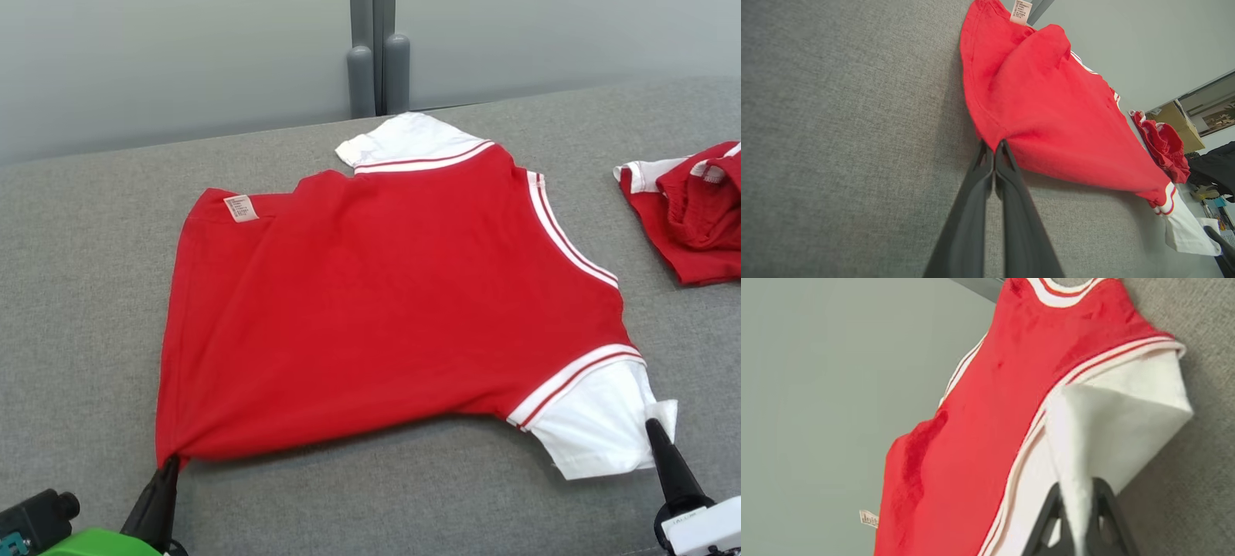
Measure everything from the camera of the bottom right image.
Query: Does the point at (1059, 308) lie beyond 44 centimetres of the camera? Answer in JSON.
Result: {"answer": false}
